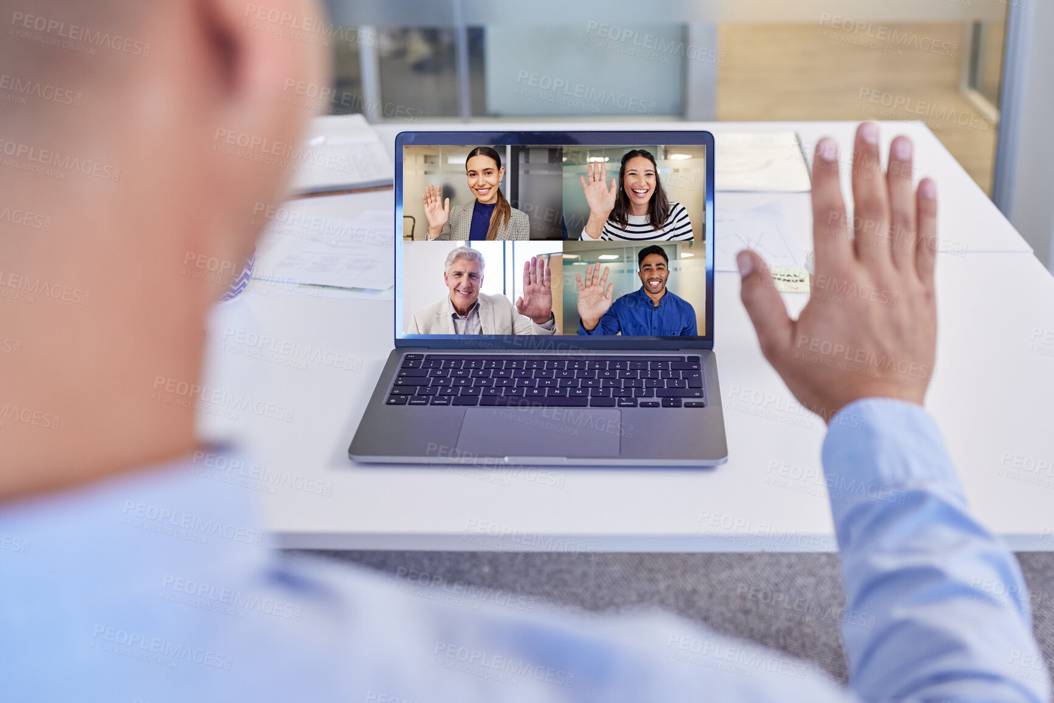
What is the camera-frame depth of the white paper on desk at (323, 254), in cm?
129.1
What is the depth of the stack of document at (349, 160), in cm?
158.1
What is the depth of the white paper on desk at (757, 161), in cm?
157.9
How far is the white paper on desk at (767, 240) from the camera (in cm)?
130.9
